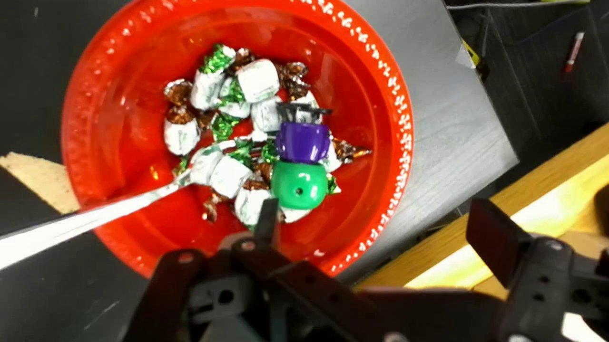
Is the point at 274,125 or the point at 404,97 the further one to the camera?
the point at 274,125

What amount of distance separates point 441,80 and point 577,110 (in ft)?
4.205

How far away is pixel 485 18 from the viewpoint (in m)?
1.026

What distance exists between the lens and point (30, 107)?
0.195 meters

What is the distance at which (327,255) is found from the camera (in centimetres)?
20.8

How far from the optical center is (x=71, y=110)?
0.506ft

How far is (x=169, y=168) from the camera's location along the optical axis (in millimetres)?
204

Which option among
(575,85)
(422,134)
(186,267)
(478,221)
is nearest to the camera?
(186,267)

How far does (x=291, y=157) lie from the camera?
19.3 cm

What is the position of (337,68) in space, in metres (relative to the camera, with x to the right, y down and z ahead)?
(0.016, -0.055, 0.186)

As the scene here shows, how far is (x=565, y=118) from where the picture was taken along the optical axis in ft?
3.926

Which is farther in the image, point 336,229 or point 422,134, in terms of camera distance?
point 422,134

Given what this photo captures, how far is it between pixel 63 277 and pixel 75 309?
0.087 ft

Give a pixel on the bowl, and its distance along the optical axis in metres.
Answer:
[387, 82], 0.176 metres

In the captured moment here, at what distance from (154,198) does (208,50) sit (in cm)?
8.3

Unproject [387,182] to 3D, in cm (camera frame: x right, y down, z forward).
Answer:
(4.5, 0.6, 19.6)

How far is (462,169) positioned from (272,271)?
0.213 m

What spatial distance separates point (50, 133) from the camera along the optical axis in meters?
0.201

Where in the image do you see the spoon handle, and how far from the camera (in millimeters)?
(53, 233), 148 millimeters
